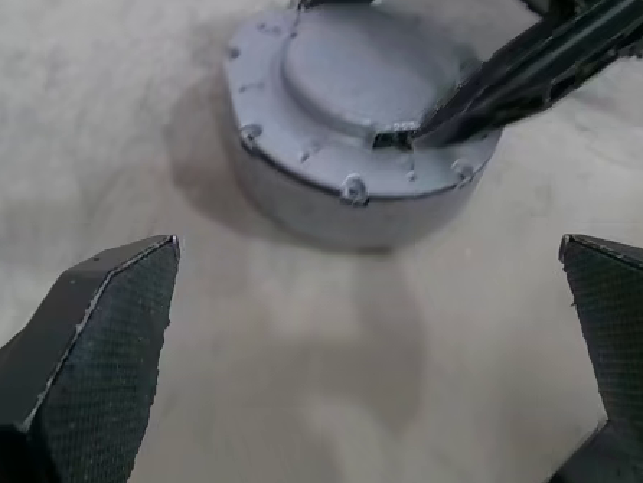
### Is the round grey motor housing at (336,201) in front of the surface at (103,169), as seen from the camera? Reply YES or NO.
YES

